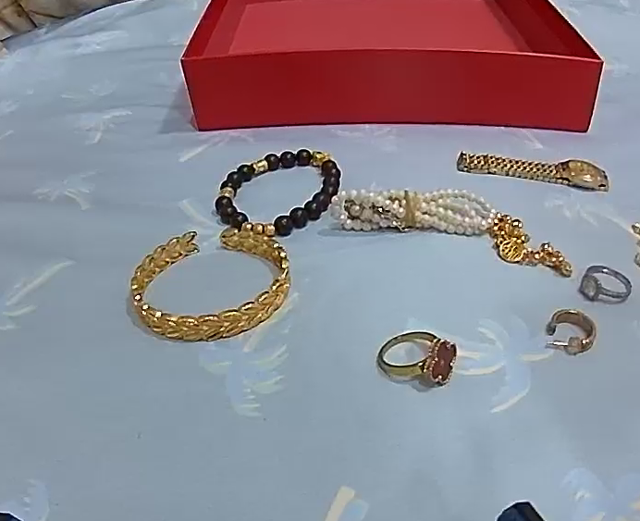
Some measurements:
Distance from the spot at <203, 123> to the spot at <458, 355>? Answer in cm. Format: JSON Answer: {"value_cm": 21.6}
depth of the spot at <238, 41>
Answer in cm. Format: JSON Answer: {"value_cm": 43.2}
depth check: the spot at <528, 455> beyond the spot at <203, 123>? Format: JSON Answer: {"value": false}
